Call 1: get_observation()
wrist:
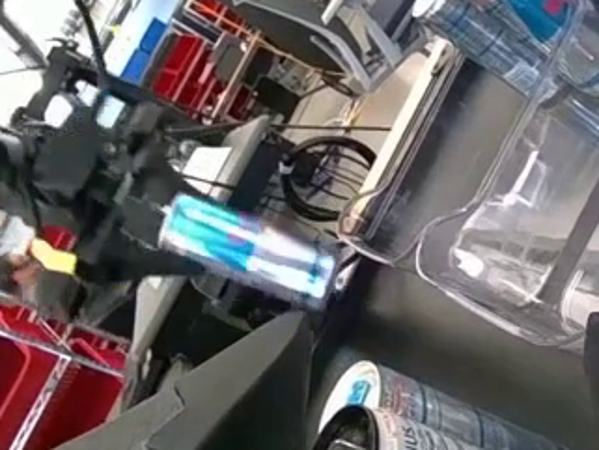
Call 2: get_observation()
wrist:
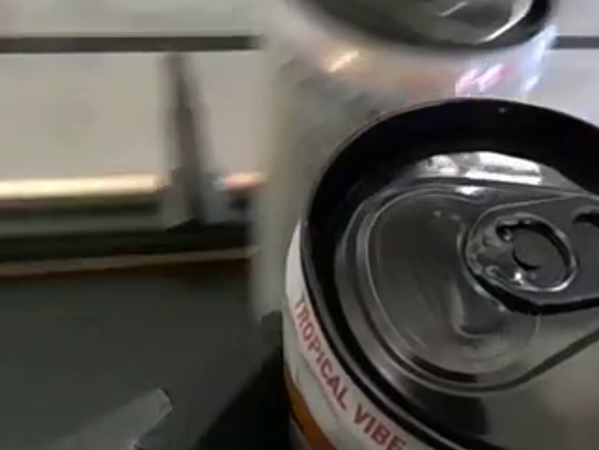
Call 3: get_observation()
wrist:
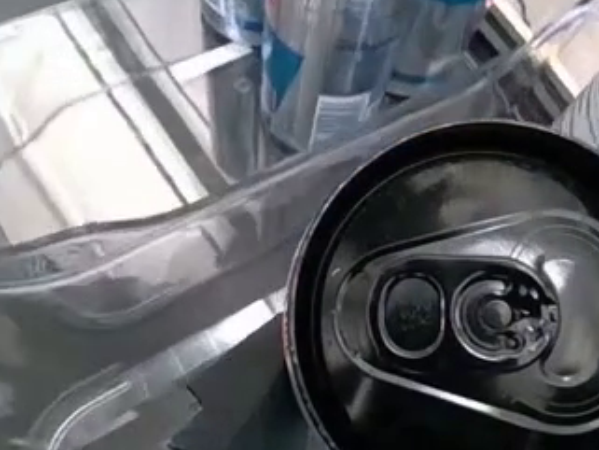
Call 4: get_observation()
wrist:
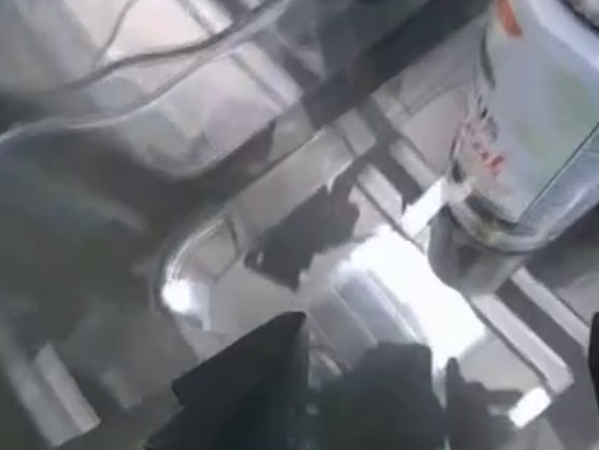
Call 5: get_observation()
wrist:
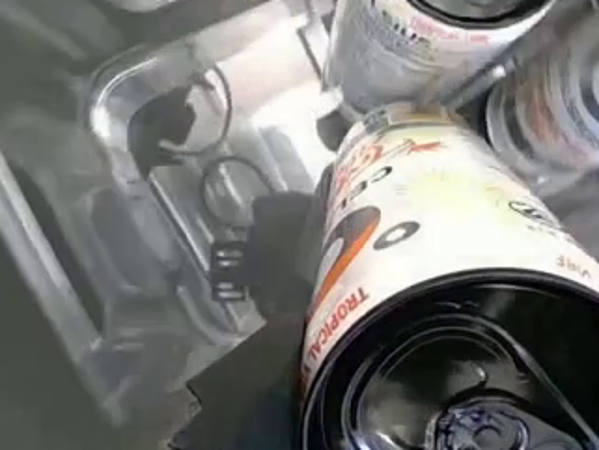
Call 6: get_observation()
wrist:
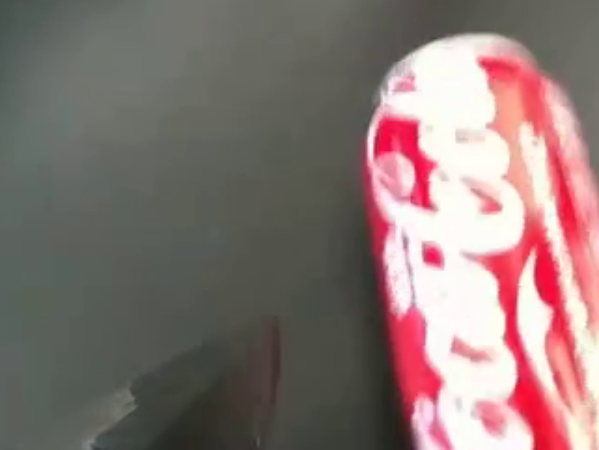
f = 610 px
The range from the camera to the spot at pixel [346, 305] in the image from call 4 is 0.25 m.
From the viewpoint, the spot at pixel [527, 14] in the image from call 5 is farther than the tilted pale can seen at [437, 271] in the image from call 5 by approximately 0.07 m.
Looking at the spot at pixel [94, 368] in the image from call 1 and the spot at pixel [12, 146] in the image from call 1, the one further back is the spot at pixel [94, 368] in the image from call 1.
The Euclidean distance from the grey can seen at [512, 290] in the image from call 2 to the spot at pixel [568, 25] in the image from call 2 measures 2.15 m.
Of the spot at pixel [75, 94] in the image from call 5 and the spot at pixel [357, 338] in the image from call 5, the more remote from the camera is the spot at pixel [75, 94] in the image from call 5.
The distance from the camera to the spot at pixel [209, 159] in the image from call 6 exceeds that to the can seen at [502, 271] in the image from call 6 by 0.09 m.
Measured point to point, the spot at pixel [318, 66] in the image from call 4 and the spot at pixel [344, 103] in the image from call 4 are 0.02 m apart.
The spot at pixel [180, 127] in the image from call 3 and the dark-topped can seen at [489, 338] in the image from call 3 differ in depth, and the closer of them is the dark-topped can seen at [489, 338] in the image from call 3.
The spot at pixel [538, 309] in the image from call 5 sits 0.08 m from the camera.
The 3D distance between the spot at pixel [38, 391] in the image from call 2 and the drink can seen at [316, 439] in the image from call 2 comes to 0.17 m.
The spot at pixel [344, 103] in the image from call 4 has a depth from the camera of 0.27 m.
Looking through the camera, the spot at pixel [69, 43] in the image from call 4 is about 0.30 m away.
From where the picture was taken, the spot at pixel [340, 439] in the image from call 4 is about 0.24 m away.
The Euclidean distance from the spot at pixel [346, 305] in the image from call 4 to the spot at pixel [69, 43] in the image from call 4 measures 0.18 m.
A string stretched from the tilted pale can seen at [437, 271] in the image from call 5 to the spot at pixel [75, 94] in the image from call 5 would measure 0.27 m.
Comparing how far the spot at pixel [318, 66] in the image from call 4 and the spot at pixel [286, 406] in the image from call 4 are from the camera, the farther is the spot at pixel [318, 66] in the image from call 4.
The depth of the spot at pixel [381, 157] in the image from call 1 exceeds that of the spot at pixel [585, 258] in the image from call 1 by 0.44 m.
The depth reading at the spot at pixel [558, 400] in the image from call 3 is 0.08 m.
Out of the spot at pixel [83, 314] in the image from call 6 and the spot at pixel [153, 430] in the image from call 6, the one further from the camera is the spot at pixel [83, 314] in the image from call 6.
